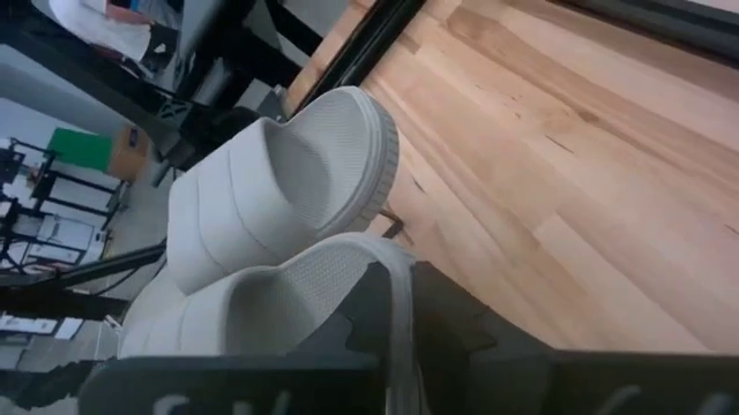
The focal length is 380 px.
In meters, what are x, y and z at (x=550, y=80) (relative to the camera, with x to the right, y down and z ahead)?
(0.155, -0.109, 0.311)

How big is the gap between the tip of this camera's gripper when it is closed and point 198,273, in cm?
12.0

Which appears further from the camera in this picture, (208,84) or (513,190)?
(208,84)

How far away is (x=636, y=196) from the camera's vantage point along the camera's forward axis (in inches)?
9.43

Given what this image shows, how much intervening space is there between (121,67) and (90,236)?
17.810ft

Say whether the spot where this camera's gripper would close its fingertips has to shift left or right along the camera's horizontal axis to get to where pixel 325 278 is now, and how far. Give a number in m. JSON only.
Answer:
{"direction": "left", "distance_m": 0.025}

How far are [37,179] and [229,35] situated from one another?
5.356m

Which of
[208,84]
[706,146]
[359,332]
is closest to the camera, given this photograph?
[359,332]

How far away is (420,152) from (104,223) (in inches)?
225.73

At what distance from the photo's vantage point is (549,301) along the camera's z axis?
25.5cm

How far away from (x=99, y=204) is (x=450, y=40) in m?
5.778

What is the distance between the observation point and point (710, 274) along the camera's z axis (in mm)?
203

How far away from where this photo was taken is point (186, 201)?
7.91 inches

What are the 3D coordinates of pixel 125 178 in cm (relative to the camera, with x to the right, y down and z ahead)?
(-326.2, -43.5, 503.9)

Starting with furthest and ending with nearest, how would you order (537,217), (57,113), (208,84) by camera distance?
(57,113) → (208,84) → (537,217)

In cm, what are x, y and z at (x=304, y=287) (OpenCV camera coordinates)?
(-2.3, 2.9, 14.0)

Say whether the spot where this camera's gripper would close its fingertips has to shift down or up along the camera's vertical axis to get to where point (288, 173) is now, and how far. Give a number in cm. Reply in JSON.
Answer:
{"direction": "up", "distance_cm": 3.7}

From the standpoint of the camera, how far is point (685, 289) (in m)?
0.208

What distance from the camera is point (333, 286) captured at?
0.434ft

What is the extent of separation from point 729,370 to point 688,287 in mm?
227

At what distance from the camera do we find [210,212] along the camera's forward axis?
18.7 cm

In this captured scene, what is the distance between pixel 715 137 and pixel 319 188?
23.7cm

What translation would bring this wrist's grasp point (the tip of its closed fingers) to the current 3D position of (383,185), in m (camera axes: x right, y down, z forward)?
(-0.002, -0.030, 0.064)

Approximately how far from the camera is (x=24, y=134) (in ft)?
14.914

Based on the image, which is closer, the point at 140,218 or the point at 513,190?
the point at 513,190

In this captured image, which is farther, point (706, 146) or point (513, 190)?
point (513, 190)

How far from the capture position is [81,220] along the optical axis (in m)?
4.757
